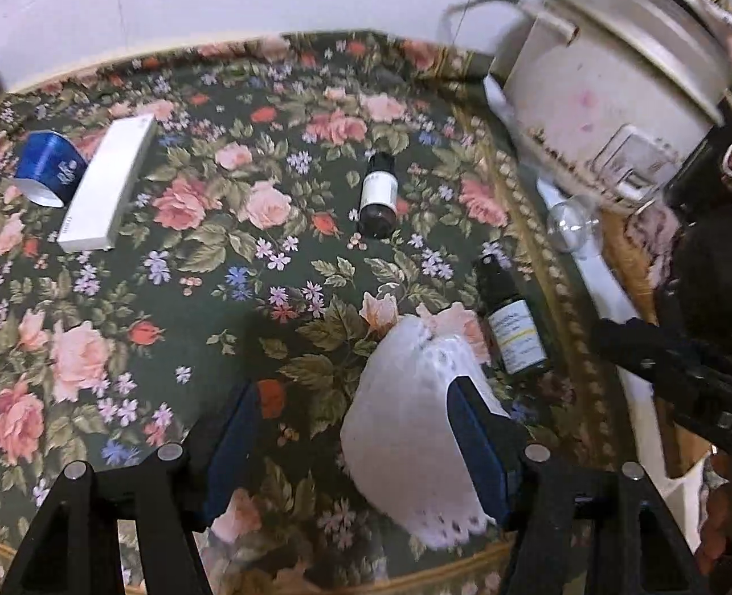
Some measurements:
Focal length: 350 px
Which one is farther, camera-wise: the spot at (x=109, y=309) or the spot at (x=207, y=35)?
Given the spot at (x=109, y=309) and the spot at (x=207, y=35), the farther one from the lens is the spot at (x=207, y=35).
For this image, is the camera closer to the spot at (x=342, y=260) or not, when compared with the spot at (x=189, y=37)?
Yes
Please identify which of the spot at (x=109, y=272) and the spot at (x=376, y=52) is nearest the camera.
Of the two, the spot at (x=109, y=272) and the spot at (x=376, y=52), the one nearest the camera is the spot at (x=109, y=272).
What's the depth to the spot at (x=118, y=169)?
The spot at (x=118, y=169) is at a depth of 22.8 centimeters.
